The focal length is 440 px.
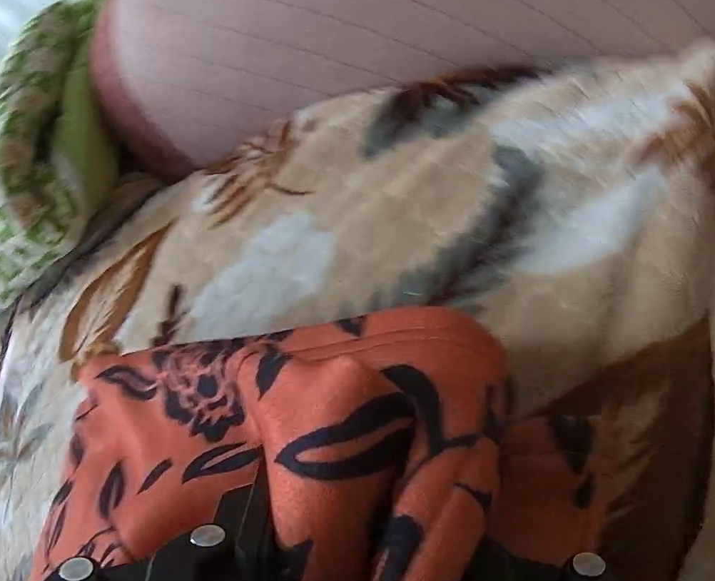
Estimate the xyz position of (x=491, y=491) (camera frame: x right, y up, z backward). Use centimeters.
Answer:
(2.7, -3.8, -7.6)

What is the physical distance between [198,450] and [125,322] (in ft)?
0.729

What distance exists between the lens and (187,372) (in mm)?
146

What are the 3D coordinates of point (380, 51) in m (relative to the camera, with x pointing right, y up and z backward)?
(0.019, 0.168, -0.272)

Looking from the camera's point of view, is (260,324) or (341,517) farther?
(260,324)

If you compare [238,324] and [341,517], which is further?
[238,324]

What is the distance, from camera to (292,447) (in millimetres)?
84

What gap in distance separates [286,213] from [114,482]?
18.0cm

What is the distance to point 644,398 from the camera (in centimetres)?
11.7

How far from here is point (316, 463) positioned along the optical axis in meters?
0.079

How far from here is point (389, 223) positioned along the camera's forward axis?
8.45 inches

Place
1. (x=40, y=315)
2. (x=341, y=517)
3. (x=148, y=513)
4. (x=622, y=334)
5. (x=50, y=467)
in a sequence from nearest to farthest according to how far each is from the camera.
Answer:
(x=341, y=517)
(x=148, y=513)
(x=622, y=334)
(x=50, y=467)
(x=40, y=315)

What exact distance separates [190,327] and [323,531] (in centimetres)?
20.6

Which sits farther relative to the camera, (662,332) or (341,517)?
(662,332)

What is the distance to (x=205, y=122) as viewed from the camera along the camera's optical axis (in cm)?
35.5

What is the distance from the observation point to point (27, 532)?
9.65 inches

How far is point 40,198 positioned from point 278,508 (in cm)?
42.1

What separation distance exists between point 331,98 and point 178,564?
31.5 cm

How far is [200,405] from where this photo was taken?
5.18 inches

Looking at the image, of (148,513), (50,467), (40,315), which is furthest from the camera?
(40,315)

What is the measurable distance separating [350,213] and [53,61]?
462mm

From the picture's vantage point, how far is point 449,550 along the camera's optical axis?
2.59 inches

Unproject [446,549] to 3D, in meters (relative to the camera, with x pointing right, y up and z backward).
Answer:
(0.016, -0.045, -0.066)
